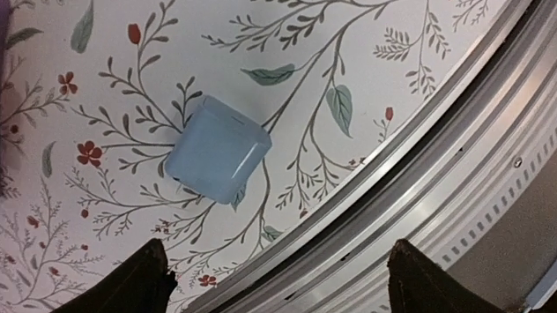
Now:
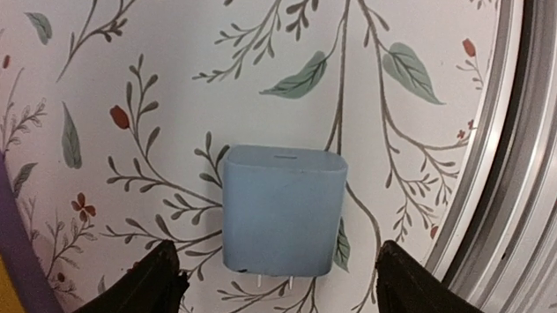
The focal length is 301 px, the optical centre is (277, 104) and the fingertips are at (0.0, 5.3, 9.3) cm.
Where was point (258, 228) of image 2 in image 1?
[200, 156]
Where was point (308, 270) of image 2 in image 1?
[215, 196]
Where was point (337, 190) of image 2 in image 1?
[258, 157]
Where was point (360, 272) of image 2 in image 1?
[243, 215]
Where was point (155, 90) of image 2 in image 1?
[171, 29]
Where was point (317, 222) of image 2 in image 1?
[236, 171]
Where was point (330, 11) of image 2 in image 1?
[314, 42]
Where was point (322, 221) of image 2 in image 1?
[239, 172]
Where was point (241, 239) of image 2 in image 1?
[184, 158]
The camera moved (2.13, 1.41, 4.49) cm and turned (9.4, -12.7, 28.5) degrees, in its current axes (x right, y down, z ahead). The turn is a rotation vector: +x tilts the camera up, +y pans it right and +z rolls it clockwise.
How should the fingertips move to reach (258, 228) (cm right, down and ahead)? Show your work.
Same point in image 1: (200, 156)
Lens distortion: small
Corrected for the turn = (200, 156) rotated by (-9.4, 12.7, -28.5) degrees = (311, 221)
Disparity in x = 311 - 258 = 53 px
Pixels from centre = 311 - 277 = 34 px
Depth = (focal length * move right - pixels from centre * move ahead) / disparity = (301 * 2.13 - 34 * 4.49) / 53 = (641.13 - 152.66) / 53 = 488.47 / 53 = 9.2 cm
Right of the camera ~ -0.6 cm
Down from the camera ~ 4.0 cm
Offset = (right, down, depth) - fingertips = (-0.6, 4.0, 9.2) - (0.0, 5.3, 9.3) = (-0.6, -1.3, -0.1) cm
Between the fingers? maybe
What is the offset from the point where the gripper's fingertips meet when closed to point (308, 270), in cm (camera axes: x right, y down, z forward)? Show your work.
Same point in image 1: (215, 196)
Lens distortion: too large to triangulate
Depth by eye ~ 9.4 cm
Right of the camera ~ 1.1 cm
Down from the camera ~ 5.8 cm
Offset = (right, down, depth) - fingertips = (1.1, 5.8, 9.4) - (0.0, 5.3, 9.3) = (1.1, 0.5, 0.1) cm
Between the fingers? yes
